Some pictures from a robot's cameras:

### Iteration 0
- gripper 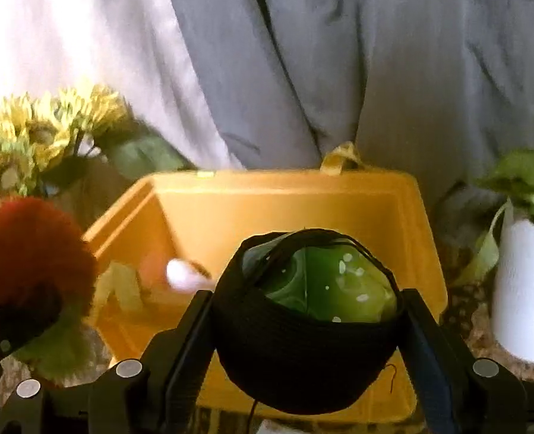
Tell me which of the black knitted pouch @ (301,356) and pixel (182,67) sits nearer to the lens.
The black knitted pouch @ (301,356).
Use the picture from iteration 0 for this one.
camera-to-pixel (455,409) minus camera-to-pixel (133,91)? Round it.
Around -35 centimetres.

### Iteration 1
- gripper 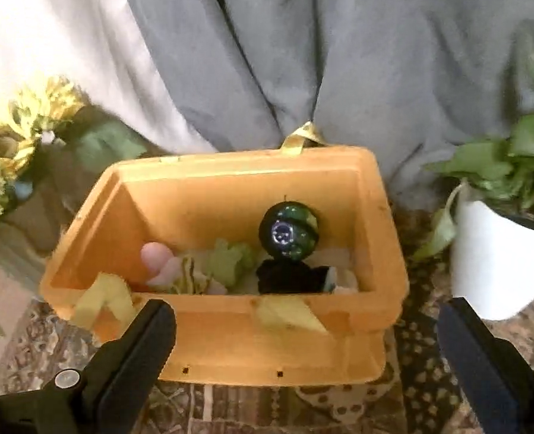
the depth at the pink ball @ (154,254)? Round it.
Around 42 centimetres.
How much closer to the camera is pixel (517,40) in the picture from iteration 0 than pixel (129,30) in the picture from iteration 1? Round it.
14 centimetres.
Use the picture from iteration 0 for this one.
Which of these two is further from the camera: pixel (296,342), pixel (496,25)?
Pixel (496,25).
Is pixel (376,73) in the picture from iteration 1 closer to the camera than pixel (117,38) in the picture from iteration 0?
Yes.
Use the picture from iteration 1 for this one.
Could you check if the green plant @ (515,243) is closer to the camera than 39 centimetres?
Yes.
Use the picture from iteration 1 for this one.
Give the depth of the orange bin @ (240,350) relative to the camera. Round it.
Around 30 centimetres.
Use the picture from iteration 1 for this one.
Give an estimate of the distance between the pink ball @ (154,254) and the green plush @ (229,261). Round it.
Around 9 centimetres.
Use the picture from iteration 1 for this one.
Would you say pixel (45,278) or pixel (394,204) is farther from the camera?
Pixel (394,204).
